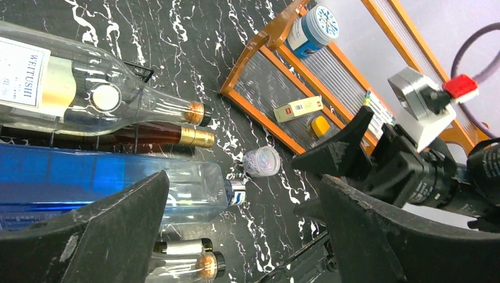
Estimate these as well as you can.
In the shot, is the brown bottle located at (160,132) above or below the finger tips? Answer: above
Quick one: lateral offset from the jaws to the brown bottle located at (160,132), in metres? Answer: 0.127 m left
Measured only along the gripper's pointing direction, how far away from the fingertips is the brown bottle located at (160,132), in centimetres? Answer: approximately 17.9 cm
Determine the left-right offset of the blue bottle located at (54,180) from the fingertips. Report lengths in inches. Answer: 6.2 in left
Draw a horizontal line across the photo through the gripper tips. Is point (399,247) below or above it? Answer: below
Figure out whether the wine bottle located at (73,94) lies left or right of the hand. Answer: left
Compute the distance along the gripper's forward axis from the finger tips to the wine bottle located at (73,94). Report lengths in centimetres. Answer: approximately 9.0 cm
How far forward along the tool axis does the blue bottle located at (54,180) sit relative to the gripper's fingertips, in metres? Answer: approximately 0.029 m
